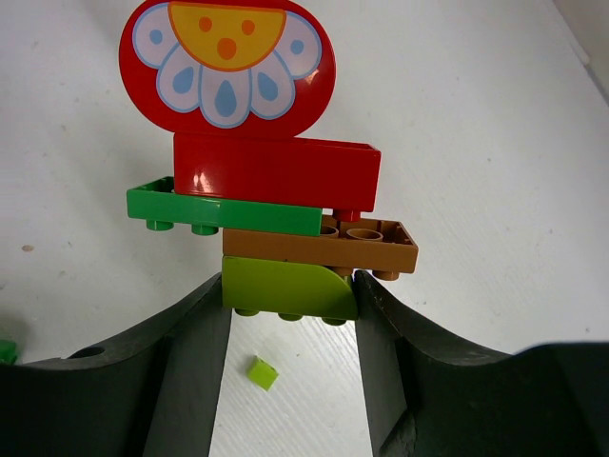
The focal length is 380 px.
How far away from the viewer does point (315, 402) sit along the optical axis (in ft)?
0.85

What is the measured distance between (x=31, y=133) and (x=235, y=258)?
197 mm

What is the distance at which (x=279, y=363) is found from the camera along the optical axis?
256 mm

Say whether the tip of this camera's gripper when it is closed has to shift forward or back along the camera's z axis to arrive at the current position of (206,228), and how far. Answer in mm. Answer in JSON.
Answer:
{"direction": "back", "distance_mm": 25}

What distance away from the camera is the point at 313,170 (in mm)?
115

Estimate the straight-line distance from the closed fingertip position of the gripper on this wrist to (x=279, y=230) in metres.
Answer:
0.03

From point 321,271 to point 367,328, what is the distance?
23mm

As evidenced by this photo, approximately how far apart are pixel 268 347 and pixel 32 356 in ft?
0.46

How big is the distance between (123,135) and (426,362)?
0.25 m

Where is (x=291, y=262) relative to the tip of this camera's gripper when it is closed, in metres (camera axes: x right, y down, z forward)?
(0.000, -0.009, -0.025)

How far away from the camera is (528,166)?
1.100 feet

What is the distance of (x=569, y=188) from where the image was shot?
34.5cm

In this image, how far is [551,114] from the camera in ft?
1.15

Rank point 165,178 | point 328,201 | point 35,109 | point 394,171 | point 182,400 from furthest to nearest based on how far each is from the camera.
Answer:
1. point 394,171
2. point 35,109
3. point 165,178
4. point 328,201
5. point 182,400

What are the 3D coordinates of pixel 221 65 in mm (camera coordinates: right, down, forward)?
(-24, -48, 107)

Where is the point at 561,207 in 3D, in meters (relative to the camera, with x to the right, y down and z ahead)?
(0.233, -0.022, 0.340)

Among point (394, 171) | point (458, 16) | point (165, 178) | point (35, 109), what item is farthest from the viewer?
point (458, 16)

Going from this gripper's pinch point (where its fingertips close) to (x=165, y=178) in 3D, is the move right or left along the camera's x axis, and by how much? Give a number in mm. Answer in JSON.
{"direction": "left", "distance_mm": 47}

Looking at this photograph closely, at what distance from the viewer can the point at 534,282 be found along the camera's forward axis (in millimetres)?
321

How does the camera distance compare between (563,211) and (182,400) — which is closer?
(182,400)

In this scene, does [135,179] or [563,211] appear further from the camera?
[563,211]

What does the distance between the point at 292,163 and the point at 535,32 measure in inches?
14.70

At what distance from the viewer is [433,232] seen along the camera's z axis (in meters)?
0.30

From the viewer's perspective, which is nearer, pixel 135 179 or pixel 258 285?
pixel 258 285

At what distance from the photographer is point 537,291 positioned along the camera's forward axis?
32.0 cm

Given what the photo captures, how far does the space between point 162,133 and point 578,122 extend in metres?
0.38

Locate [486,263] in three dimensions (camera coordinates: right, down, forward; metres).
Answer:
(0.149, 0.027, 0.310)
